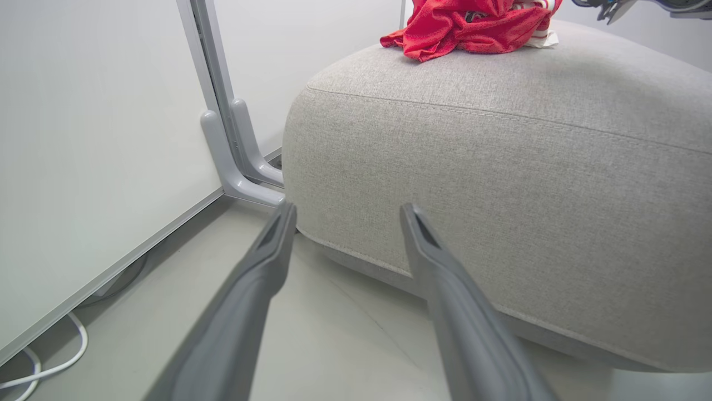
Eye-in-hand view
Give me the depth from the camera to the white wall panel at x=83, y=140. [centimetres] Roughly 35.1 centimetres from the viewpoint.
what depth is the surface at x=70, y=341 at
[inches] 15.6 inches or so.
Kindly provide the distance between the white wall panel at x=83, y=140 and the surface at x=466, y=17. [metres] About 0.521 metres, straight-line.
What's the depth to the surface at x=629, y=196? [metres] Estimated at 0.207 metres.
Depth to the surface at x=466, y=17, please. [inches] About 12.4 inches from the camera.
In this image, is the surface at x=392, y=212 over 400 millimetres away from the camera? nope
